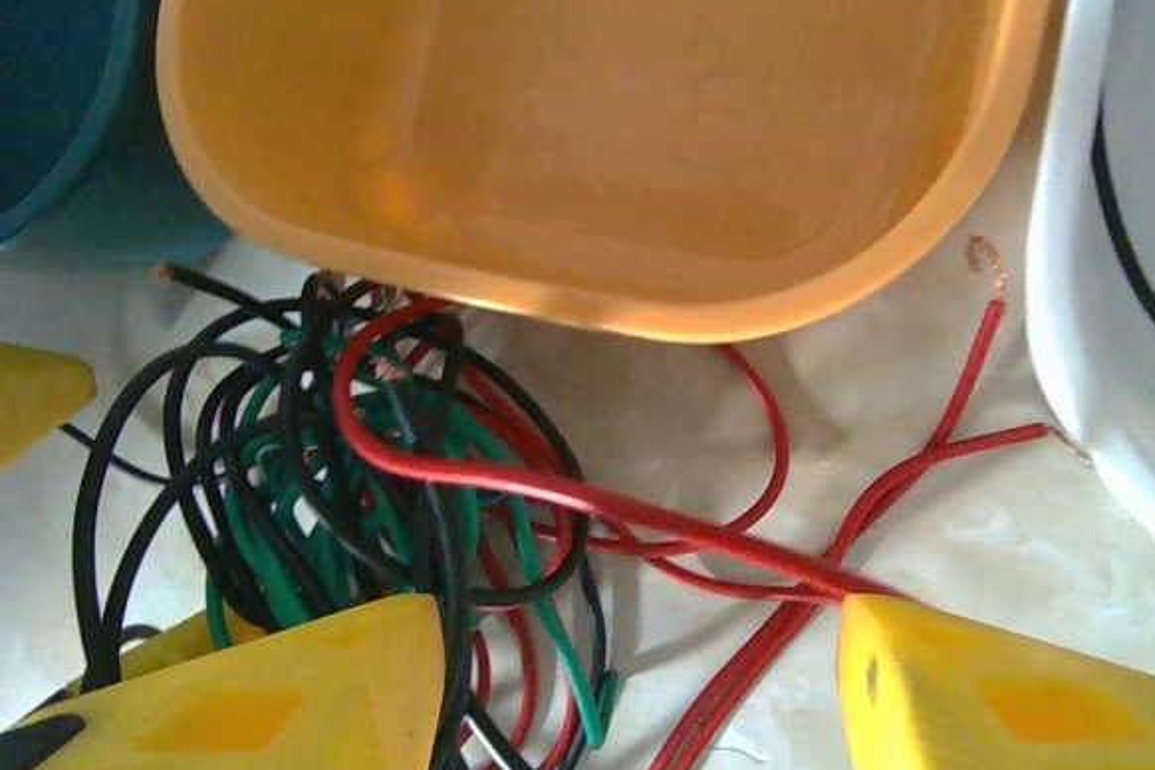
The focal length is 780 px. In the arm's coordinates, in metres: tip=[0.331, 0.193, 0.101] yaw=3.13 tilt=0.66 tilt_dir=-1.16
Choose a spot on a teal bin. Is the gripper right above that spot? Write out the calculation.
Teal bin: at (94, 191)
Where the gripper would land: (753, 549)
Gap right in the picture ≈ -0.130 m
Gap up in the picture ≈ 0.077 m
Picture right, in the arm's axes = (cos(yaw), sin(yaw)) = (cos(3.13), sin(3.13)) = (-1.000, 0.012)
Picture up, in the arm's axes = (-sin(yaw), cos(yaw)) = (-0.012, -1.000)
Move = gap right × picture right + gap up × picture up = -0.130 × (-1.000, 0.012) + 0.077 × (-0.012, -1.000) = (0.129, -0.079) m
New position = tip + move = (0.331, 0.193) + (0.129, -0.079) = (0.460, 0.114) m
Length of the move = √(0.129² + (-0.079)²) = 0.151 m
Lined up (within 0.02 m)? 0.151 ≥ 0.02, so no
